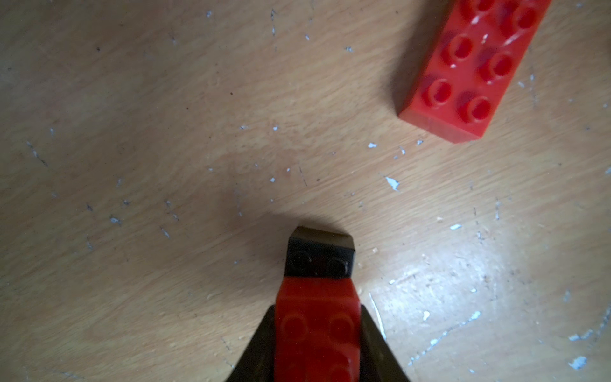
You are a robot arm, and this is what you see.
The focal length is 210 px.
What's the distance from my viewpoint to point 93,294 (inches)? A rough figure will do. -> About 5 in.
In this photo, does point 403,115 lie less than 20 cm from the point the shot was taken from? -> Yes.
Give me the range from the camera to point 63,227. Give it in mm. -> About 133 mm.
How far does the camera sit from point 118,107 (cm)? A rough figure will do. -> About 12 cm.
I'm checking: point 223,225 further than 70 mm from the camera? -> Yes.
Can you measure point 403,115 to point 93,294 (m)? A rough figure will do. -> About 0.21 m.
